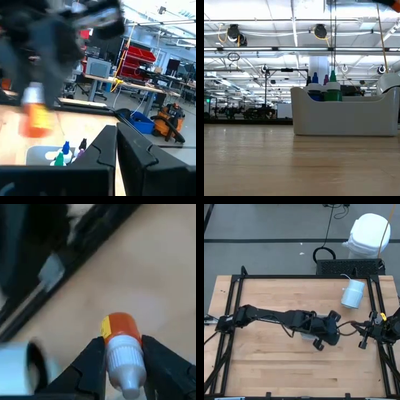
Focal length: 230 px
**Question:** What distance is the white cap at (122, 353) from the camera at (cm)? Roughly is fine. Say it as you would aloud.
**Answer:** Nine centimetres

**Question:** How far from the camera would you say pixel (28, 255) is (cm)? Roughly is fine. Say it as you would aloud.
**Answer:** Fourteen centimetres

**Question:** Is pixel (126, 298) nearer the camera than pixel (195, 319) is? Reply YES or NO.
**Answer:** NO

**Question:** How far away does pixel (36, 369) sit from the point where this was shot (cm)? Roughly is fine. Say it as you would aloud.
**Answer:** Thirty-six centimetres

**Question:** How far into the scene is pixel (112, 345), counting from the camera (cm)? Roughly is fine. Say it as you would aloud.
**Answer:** Nine centimetres

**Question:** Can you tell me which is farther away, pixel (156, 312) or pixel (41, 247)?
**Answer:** Pixel (156, 312)

